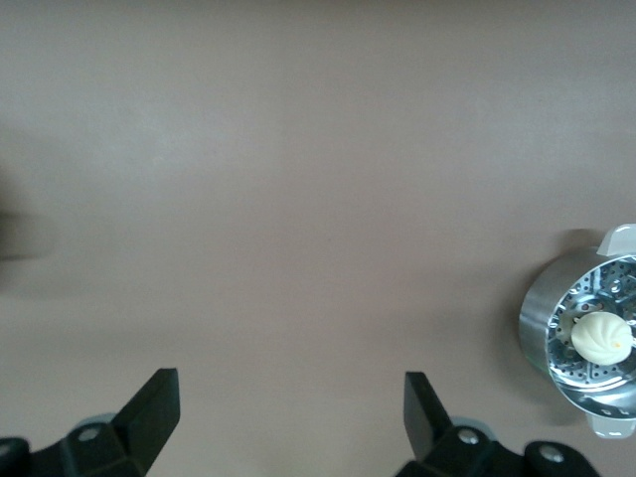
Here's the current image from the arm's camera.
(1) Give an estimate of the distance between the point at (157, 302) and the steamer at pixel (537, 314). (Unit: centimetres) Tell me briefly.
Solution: roughly 56.5 cm
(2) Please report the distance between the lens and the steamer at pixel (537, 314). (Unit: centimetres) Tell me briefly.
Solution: Its depth is about 54.6 cm.
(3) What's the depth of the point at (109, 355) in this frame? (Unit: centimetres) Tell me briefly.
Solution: That's 60.9 cm.
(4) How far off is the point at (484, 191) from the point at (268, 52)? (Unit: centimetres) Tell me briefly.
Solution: Approximately 37.3 cm.
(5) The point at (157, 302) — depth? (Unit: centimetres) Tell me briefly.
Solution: That's 59.6 cm.
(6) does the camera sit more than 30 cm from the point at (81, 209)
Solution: yes
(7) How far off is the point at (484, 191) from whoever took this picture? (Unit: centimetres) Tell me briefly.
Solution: It's roughly 56.8 cm from the lens.
